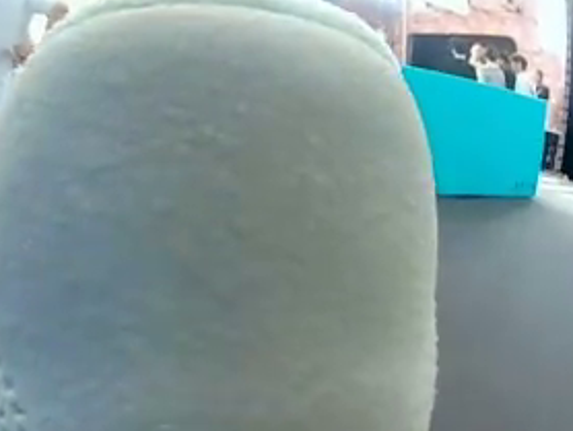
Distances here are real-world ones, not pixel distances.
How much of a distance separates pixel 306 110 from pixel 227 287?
0.87 inches

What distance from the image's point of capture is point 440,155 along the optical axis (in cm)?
47.0

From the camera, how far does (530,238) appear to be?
0.391 meters

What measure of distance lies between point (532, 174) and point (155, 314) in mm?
638

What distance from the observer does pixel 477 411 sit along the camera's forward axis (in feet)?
0.523

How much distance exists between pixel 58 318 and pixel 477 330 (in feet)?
0.753

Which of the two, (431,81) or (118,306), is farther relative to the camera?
(431,81)

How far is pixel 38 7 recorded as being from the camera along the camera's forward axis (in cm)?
120.9

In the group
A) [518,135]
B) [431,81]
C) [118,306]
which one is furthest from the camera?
[518,135]

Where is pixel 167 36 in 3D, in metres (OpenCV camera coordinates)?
(-0.013, -0.021, 0.047)

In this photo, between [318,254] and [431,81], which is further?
[431,81]

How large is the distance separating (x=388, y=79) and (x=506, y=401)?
16.9cm

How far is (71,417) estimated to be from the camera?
3.9 cm

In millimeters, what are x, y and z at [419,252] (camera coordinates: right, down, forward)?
(18, 4, 57)

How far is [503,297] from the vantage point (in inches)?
10.39

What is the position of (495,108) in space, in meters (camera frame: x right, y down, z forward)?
(0.266, -0.136, 0.487)

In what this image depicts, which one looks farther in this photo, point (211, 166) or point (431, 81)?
point (431, 81)

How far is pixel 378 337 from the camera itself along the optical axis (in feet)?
0.167

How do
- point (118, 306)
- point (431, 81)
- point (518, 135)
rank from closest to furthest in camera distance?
point (118, 306) < point (431, 81) < point (518, 135)

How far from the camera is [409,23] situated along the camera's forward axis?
5572 mm

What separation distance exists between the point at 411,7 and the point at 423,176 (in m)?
6.481

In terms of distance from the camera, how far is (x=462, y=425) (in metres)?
0.151
